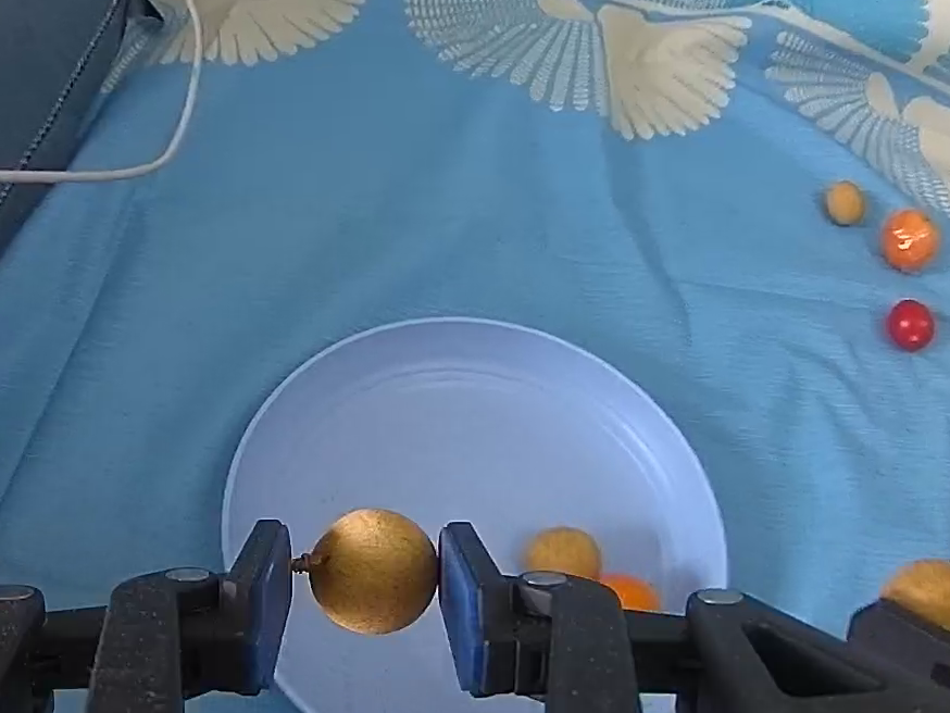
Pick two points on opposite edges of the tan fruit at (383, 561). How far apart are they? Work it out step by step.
True size ~ 2.2 cm
Endpoints: (332, 618), (416, 526)
Size in pixels = sqrt((416 - 332)**2 + (618 - 526)**2) = 125 px
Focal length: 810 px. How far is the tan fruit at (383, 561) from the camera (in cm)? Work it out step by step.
Distance from the camera = focal length * true size / size in pixels = 810 * 2.2 / 125 = 14.3 cm
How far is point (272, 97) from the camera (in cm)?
47.3
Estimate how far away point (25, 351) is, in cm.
34.1
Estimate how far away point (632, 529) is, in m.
0.31
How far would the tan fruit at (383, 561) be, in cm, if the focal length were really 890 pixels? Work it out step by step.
Distance from the camera = focal length * true size / size in pixels = 890 * 2.2 / 125 = 15.7 cm
